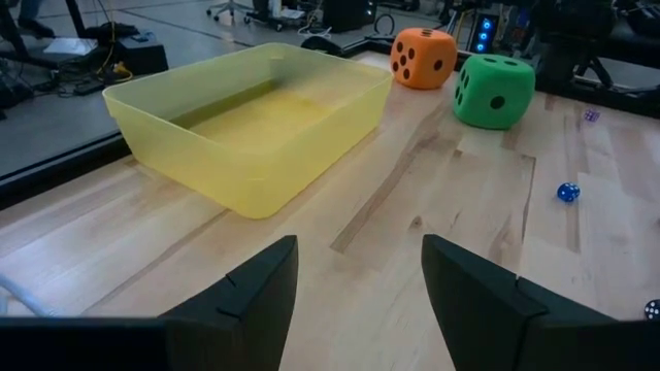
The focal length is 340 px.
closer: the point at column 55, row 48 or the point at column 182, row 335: The point at column 182, row 335.
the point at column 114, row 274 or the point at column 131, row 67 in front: The point at column 114, row 274.
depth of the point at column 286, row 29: 446.9 centimetres.
